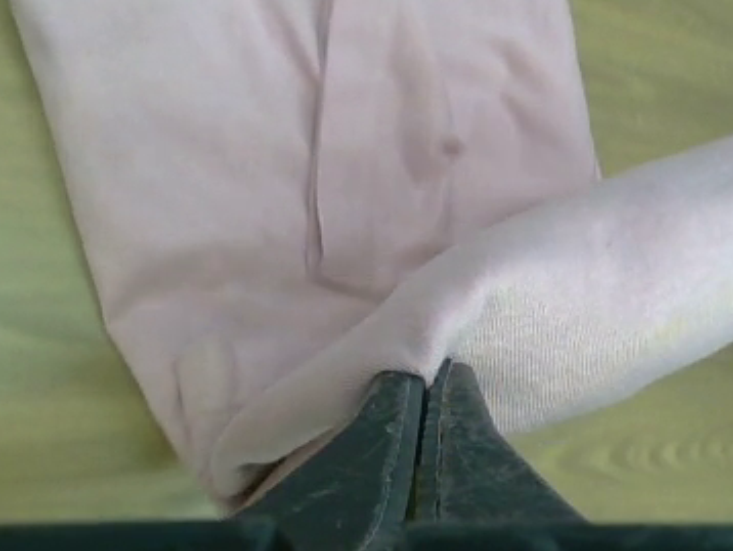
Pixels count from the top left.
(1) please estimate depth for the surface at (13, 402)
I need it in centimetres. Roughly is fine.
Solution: about 28 centimetres
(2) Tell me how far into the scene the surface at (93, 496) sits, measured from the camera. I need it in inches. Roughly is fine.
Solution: about 11 inches
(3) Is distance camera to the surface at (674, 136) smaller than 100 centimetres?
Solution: yes
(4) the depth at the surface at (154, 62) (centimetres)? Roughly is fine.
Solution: about 32 centimetres
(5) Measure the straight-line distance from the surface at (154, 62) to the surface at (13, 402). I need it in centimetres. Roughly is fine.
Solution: about 14 centimetres
